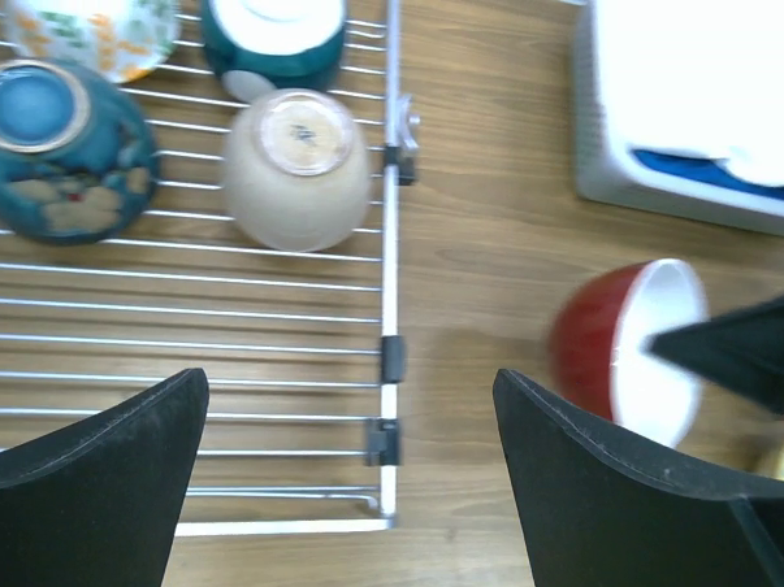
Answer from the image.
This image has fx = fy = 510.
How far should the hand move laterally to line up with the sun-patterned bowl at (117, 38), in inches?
6.7 inches left.
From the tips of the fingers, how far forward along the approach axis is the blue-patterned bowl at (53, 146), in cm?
17.9 centimetres.
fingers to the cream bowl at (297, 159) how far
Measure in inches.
8.4 inches.
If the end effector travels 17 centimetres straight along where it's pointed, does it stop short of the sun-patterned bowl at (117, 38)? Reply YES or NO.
YES.
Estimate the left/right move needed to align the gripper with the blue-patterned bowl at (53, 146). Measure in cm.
17.5 centimetres left.
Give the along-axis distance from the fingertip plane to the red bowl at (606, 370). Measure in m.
0.066 metres.
